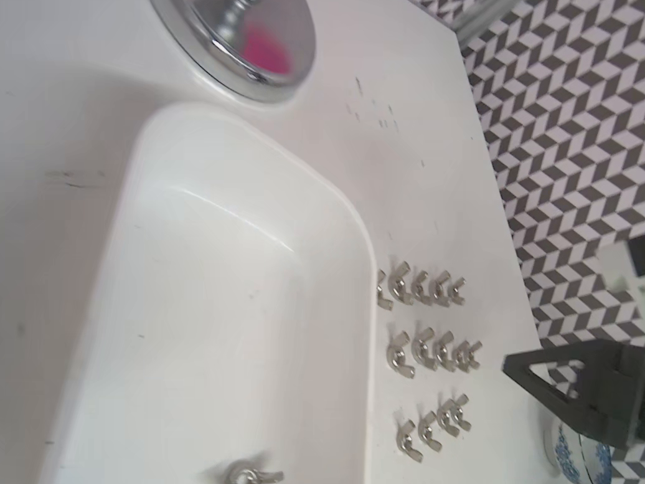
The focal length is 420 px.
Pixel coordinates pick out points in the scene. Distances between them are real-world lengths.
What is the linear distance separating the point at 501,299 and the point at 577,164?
9.45 inches

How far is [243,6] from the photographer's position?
0.34 metres

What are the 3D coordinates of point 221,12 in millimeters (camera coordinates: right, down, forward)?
(-73, -153, 320)

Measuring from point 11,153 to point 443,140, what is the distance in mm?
488

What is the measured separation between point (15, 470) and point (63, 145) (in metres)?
0.16

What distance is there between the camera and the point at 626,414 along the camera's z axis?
273mm

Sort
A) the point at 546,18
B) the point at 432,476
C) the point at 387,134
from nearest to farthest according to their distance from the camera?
the point at 432,476, the point at 387,134, the point at 546,18

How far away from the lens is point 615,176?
0.62m

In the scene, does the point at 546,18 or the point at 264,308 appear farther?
the point at 546,18

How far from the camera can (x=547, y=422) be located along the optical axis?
55.5cm

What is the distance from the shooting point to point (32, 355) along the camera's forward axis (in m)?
0.19

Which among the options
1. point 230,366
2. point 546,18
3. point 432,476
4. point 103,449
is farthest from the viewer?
point 546,18

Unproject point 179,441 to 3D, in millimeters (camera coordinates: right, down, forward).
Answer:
(-79, 104, 218)

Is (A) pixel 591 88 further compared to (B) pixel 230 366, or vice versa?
(A) pixel 591 88

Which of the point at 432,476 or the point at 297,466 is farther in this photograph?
the point at 432,476

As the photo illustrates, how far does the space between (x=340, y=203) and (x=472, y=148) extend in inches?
16.42

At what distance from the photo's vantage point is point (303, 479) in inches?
10.10

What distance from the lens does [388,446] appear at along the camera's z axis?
1.101 feet

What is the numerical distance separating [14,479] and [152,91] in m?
0.22

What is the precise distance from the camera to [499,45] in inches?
28.30

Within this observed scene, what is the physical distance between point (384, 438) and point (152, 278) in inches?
8.78

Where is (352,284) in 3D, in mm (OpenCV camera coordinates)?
(22, 30, 296)

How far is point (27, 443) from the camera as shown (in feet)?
0.57
